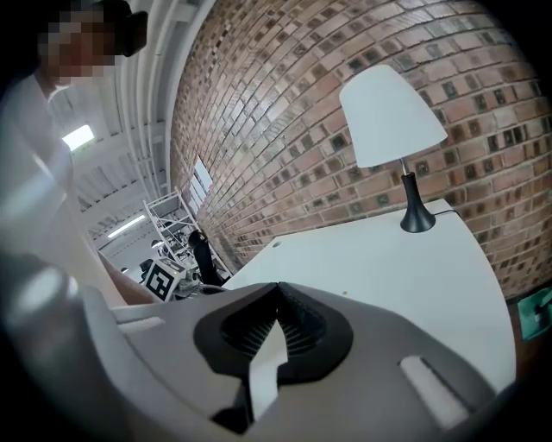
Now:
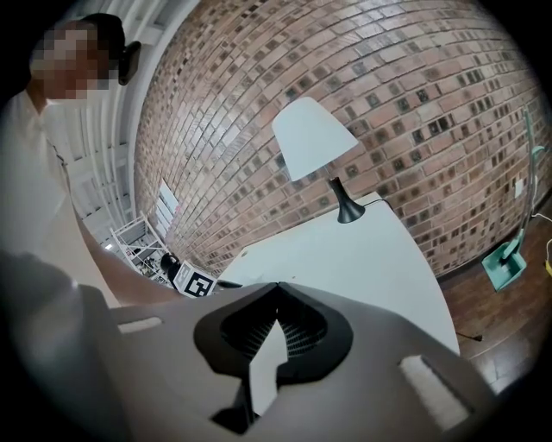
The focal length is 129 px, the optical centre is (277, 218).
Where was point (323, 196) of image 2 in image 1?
[383, 193]
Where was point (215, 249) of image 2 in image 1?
[244, 233]
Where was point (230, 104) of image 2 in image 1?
[279, 73]
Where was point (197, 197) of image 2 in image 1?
[233, 177]
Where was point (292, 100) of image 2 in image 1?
[358, 72]
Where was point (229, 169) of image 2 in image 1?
[272, 148]
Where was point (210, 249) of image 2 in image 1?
[240, 232]
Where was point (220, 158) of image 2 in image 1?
[262, 135]
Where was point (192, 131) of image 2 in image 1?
[232, 105]
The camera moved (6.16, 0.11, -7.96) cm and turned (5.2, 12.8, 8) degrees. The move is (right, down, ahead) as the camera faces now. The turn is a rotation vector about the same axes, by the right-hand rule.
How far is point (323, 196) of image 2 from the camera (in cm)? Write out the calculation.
Match in image 1: (383, 193)
Lens distortion: too large to triangulate
Depth by eye ≈ 52.0 cm
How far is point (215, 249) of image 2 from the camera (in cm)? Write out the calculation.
Match in image 1: (244, 233)
Lens distortion: small
Without the rotation = (244, 233) rotated by (-5.2, -12.8, -8) degrees = (214, 254)
Shift in y = 254 − 249 = 5 px, too small to triangulate
Depth by eye ≈ 107.7 cm
